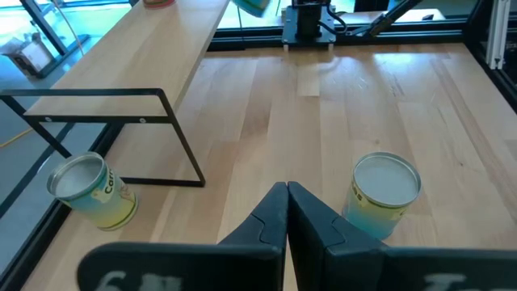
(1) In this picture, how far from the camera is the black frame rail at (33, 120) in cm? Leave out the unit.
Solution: 32.8
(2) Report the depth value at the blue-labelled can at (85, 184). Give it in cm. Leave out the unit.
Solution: 32.3
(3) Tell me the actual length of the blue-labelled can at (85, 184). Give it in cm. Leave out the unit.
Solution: 11.2
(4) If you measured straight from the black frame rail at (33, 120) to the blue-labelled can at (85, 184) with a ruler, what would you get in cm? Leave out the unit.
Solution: 10.7
